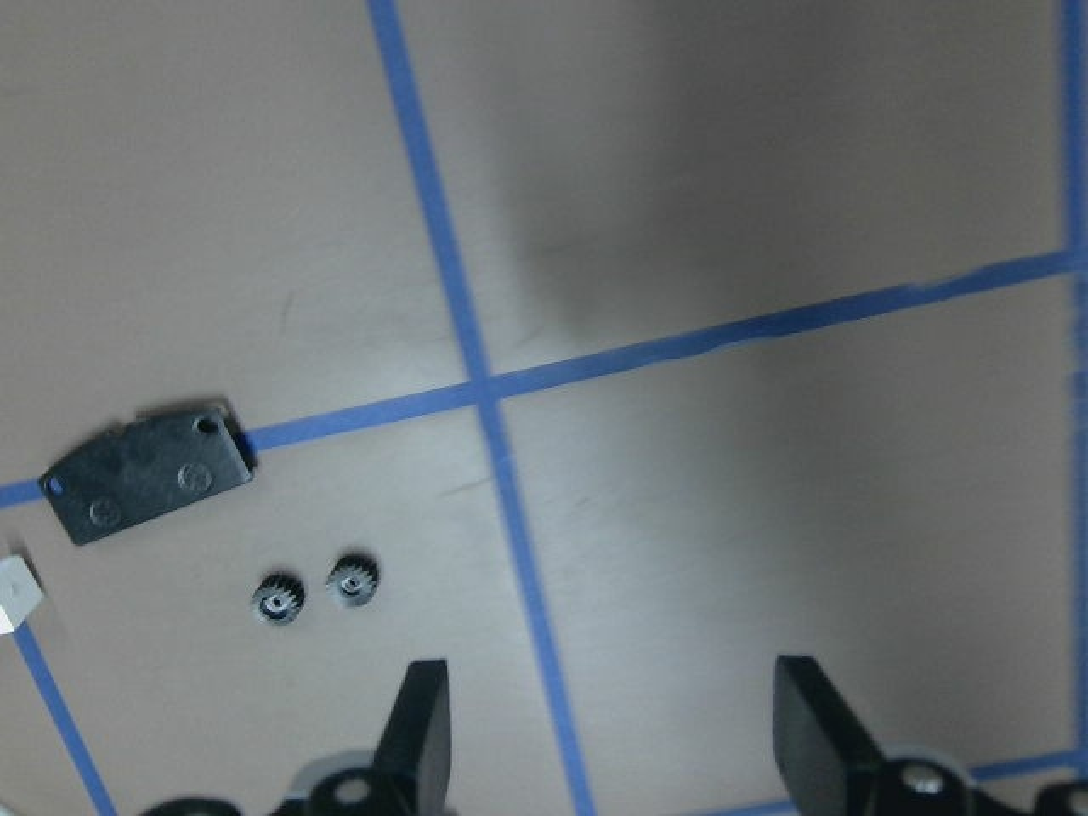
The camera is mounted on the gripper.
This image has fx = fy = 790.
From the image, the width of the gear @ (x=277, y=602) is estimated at 2.2cm.
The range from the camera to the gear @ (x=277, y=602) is 35.9cm.
